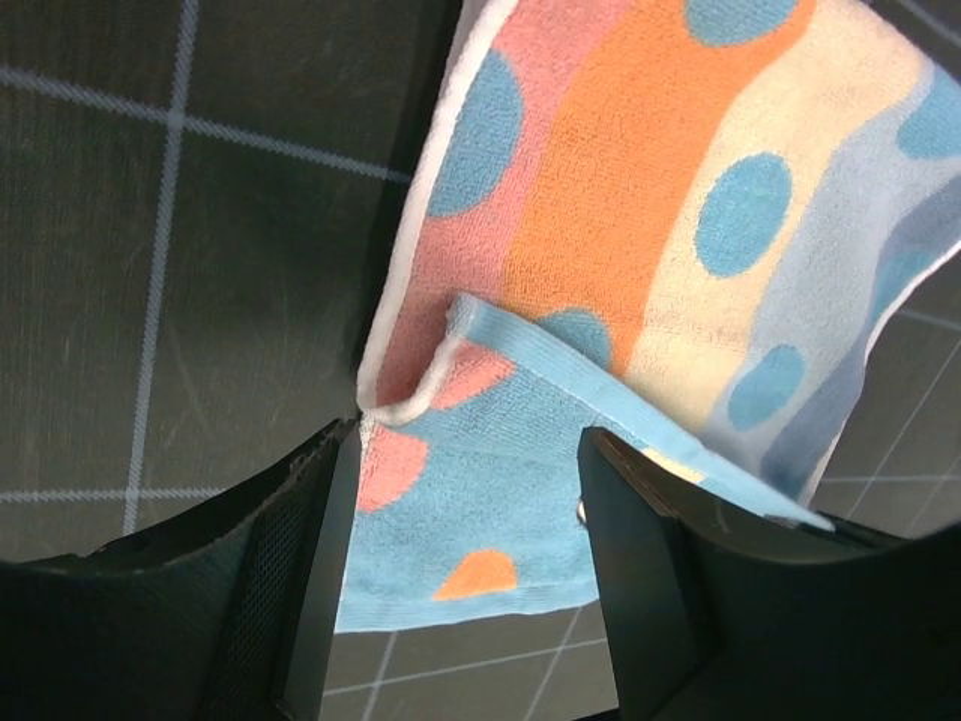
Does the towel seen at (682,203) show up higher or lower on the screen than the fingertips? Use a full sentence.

In the 2D image, the towel seen at (682,203) appears higher than the fingertips.

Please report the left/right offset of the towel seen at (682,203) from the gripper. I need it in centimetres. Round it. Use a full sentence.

The left/right gap between the gripper fingers and the towel measures 7cm right.

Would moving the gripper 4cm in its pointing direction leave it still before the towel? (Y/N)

Y

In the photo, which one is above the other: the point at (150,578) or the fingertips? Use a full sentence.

In the photo, the fingertips are above the point at (150,578).

